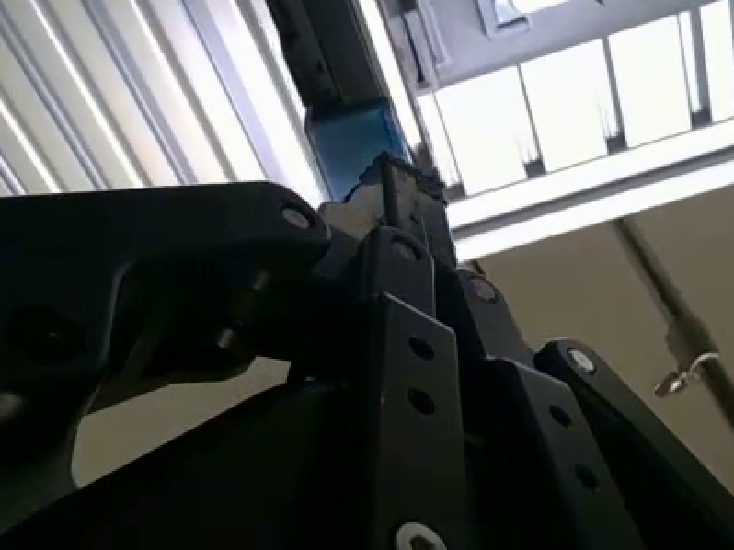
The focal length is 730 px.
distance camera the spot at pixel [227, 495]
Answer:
Approximately 7.3 centimeters
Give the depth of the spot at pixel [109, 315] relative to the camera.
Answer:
Approximately 7.9 centimeters
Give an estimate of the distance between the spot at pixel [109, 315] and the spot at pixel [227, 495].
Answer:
Approximately 2.3 centimeters
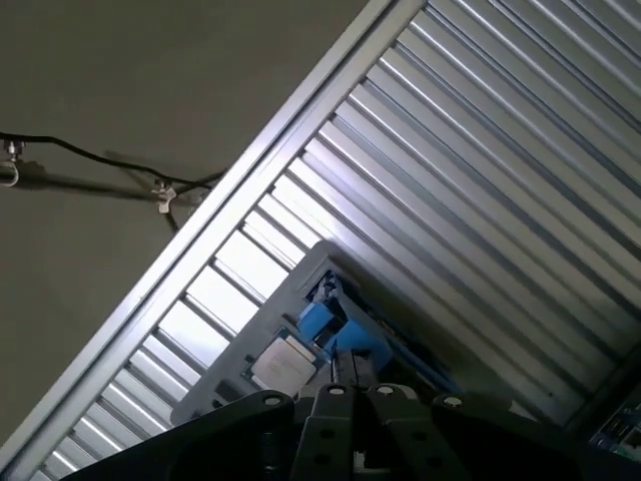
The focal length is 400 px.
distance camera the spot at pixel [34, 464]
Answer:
Approximately 34.1 centimeters
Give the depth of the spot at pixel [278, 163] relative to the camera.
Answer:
Approximately 33.4 centimeters
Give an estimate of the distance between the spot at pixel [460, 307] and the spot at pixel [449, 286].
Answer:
Approximately 2.0 centimeters
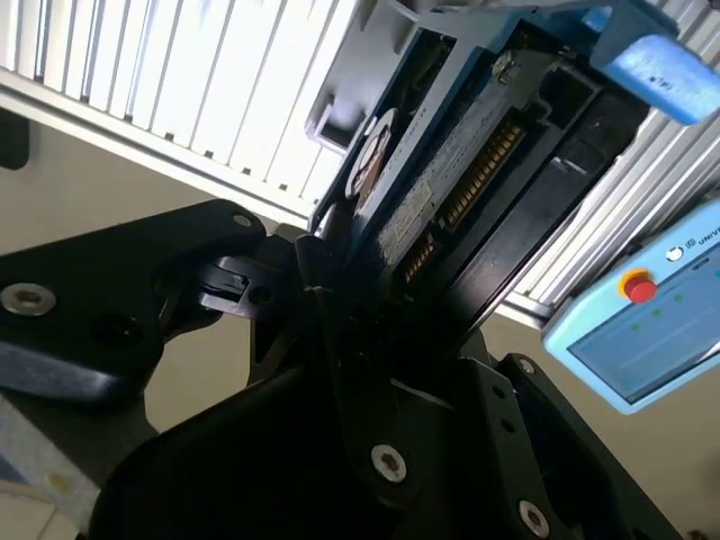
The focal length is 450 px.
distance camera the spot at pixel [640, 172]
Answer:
Approximately 45.6 centimeters
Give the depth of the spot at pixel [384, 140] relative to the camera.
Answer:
Approximately 15.6 centimeters
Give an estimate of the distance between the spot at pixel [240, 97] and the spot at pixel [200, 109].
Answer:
Approximately 4.1 centimeters
